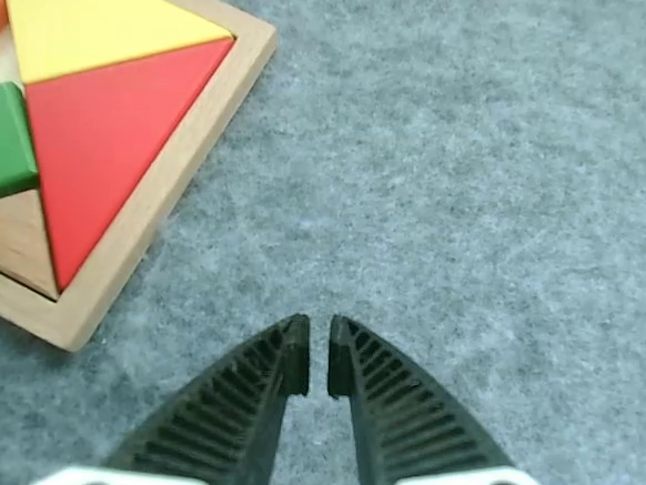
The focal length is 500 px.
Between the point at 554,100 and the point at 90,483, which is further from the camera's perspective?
the point at 554,100

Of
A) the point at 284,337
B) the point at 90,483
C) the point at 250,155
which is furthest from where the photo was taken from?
the point at 250,155

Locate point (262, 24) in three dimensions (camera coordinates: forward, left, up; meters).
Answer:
(0.171, 0.021, 0.074)

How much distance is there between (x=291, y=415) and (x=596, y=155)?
0.434 ft

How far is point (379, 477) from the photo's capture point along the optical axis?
3.11 inches

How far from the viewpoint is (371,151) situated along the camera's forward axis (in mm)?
168

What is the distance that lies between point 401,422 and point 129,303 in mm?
95

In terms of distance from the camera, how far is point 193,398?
8.8cm

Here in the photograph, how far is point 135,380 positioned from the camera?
0.477ft

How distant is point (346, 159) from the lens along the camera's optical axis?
0.167 m

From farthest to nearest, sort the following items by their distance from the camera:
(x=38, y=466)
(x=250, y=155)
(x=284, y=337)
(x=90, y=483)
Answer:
(x=250, y=155)
(x=38, y=466)
(x=284, y=337)
(x=90, y=483)

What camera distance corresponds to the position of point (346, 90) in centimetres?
17.4

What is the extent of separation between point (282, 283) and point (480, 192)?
72 mm

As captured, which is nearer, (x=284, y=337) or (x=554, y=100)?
(x=284, y=337)

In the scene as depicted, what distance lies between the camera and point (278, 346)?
0.361ft

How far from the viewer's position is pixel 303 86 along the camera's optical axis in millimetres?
174

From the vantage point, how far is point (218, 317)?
15.1 centimetres

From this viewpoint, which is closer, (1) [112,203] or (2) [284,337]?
(2) [284,337]

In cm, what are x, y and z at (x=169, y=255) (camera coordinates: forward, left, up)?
(15.6, 4.7, -0.4)

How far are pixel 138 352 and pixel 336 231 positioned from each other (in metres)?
0.069

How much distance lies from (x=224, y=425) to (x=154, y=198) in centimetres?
8.6

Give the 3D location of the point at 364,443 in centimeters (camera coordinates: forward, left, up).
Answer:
(8.9, -0.7, -3.5)

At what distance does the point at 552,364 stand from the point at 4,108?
0.184m
